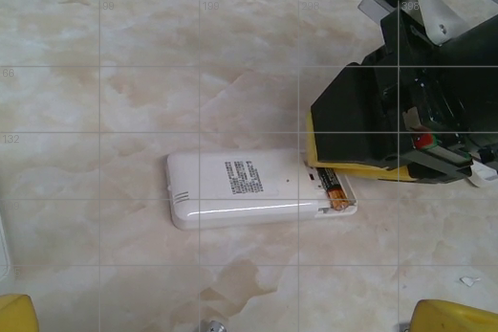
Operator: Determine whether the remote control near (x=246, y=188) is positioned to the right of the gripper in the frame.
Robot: Yes.
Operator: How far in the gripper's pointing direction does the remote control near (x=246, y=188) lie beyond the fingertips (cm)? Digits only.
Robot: 14.4
